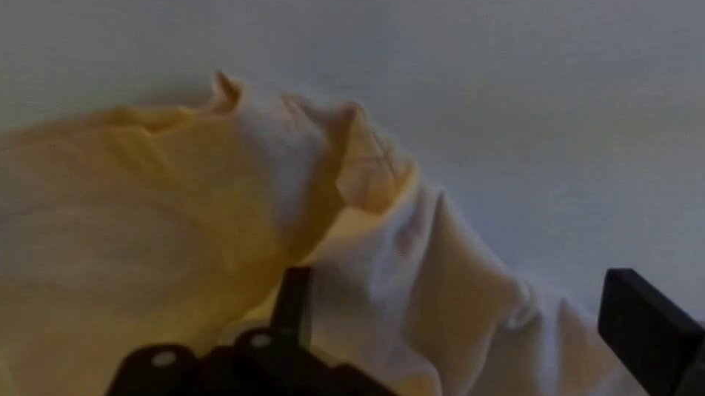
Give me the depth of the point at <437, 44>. About 16.5 cm from the camera.
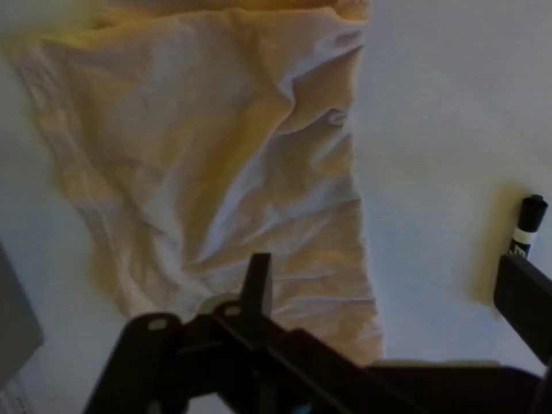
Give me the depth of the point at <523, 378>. About 8.8 cm from the camera.
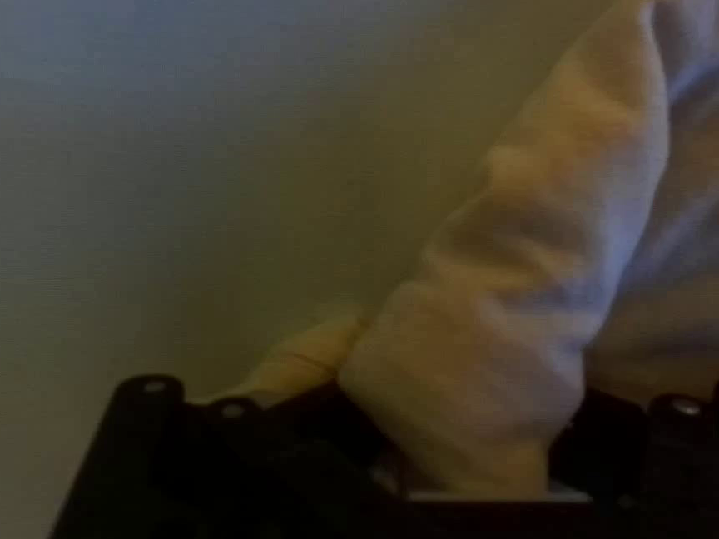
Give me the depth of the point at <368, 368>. About 12.2 cm from the camera.
